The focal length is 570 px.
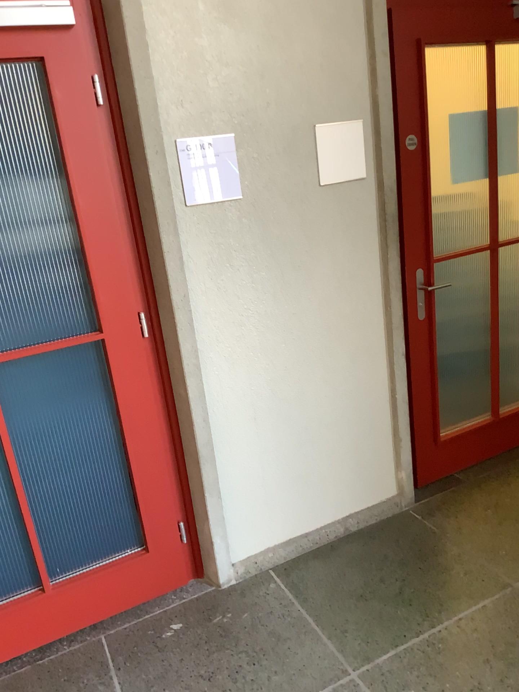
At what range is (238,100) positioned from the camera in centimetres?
198

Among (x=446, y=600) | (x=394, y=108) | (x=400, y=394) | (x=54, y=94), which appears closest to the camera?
(x=54, y=94)

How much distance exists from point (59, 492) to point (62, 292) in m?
0.70

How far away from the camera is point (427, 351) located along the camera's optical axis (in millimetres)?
2674

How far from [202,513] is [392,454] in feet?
3.04

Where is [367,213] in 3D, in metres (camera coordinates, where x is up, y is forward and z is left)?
(0.50, 2.32, -0.44)

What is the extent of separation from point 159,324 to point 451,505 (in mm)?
1587

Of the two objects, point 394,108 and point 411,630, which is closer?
point 411,630

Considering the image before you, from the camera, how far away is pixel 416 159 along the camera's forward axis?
2.45 meters

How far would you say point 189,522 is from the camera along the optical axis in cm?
232

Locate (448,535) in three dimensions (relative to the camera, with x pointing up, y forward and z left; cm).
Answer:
(-83, 243, -80)

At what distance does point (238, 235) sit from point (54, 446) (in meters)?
0.98

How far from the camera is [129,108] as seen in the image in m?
1.82

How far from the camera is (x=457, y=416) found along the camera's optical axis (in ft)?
9.48

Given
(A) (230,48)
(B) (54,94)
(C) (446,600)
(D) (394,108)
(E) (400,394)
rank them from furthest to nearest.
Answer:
1. (E) (400,394)
2. (D) (394,108)
3. (C) (446,600)
4. (A) (230,48)
5. (B) (54,94)

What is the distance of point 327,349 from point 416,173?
33.8 inches

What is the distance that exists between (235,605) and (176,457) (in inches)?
24.0

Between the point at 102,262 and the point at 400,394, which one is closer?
the point at 102,262

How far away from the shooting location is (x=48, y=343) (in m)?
1.92

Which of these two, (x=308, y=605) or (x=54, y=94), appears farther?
(x=308, y=605)

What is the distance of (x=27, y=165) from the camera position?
5.95 ft

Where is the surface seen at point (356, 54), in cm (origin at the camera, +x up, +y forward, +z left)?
(106, 214, -37)

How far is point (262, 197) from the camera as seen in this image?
2094 millimetres
